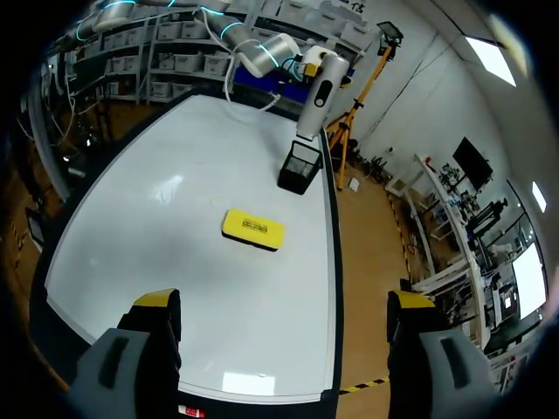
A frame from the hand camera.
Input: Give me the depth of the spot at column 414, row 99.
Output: 1.734 m
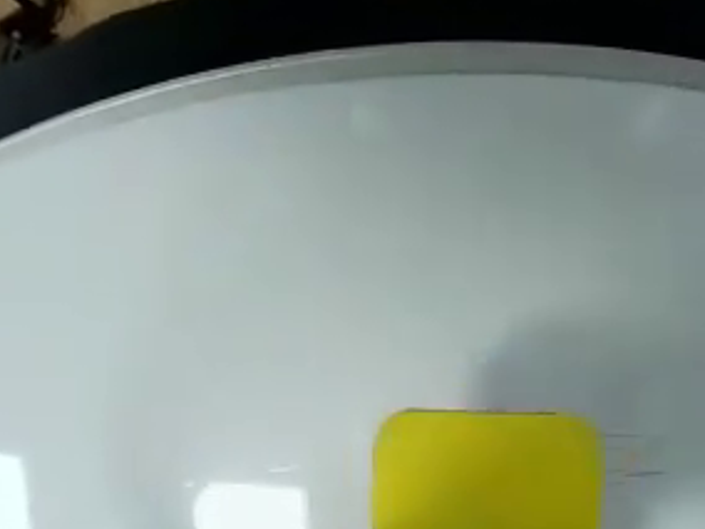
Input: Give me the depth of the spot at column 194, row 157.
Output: 0.214 m
